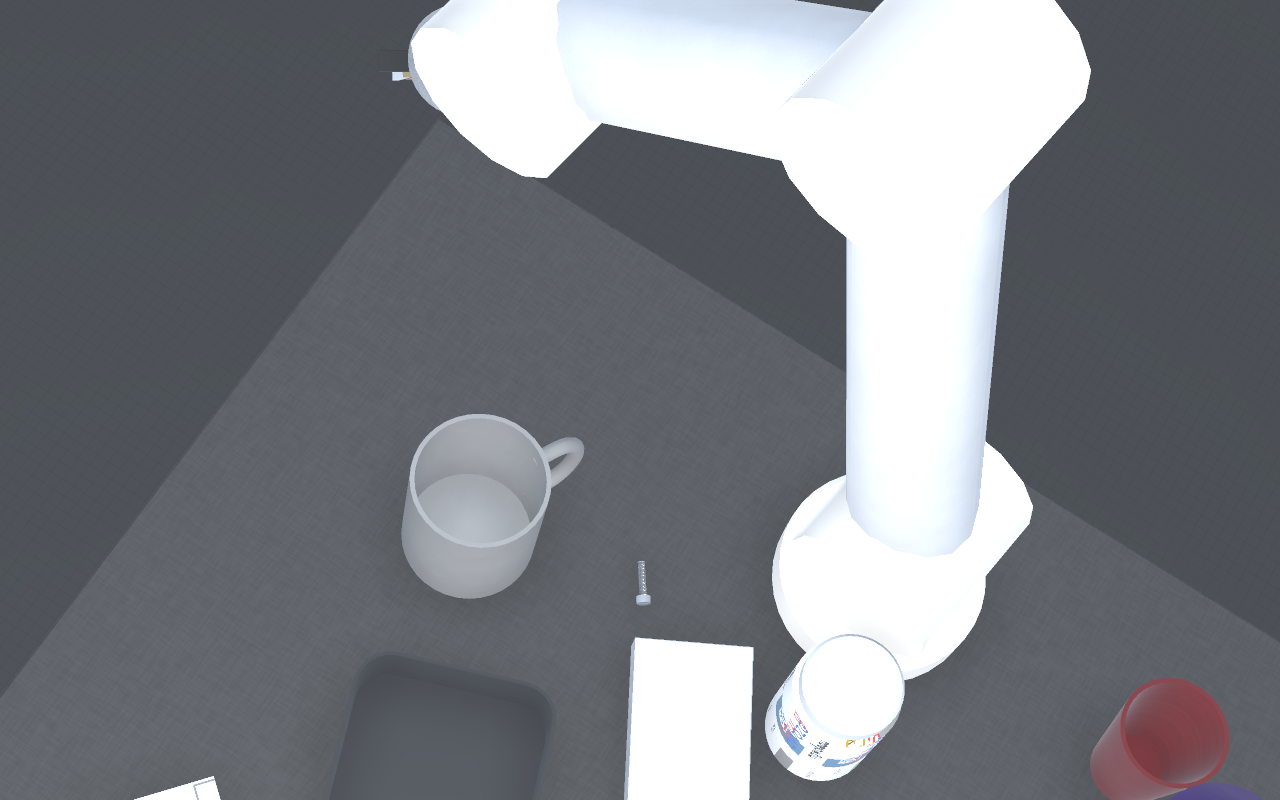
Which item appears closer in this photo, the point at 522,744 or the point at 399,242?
the point at 522,744

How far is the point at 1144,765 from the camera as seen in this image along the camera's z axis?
5.513 ft

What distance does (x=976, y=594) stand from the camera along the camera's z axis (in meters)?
1.675

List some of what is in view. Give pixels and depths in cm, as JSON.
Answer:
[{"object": "cup", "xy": [1161, 742], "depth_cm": 167.2}, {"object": "mug", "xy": [479, 503], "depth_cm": 168.4}]

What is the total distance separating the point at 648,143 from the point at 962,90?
1551mm

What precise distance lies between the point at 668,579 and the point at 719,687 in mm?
87

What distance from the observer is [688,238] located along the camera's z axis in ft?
8.796

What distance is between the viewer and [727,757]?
1.625 meters

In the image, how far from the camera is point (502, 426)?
160.2 centimetres

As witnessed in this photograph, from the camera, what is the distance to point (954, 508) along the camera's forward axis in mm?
1505

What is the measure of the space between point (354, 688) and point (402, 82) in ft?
4.061

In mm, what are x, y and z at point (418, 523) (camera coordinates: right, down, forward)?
(-138, 77, 1583)

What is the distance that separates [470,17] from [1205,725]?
66.9 centimetres

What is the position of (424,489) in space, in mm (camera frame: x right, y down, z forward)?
(-143, 59, 1680)

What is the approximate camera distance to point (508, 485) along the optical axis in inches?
66.40

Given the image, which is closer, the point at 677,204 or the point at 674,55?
the point at 674,55

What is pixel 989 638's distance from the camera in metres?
1.702

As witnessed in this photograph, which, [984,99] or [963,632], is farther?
[963,632]
